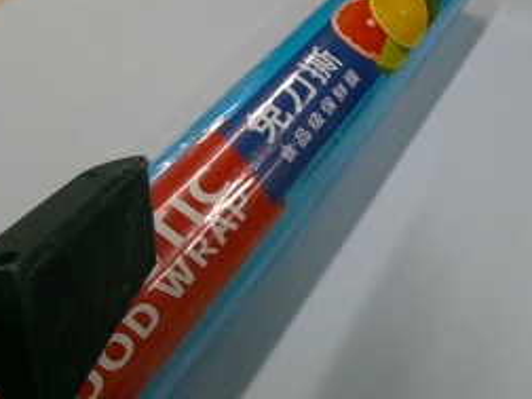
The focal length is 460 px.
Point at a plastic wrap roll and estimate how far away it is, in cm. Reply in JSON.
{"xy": [245, 172], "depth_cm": 15.7}
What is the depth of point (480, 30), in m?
0.27
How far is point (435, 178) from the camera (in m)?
0.20
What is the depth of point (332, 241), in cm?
18.9
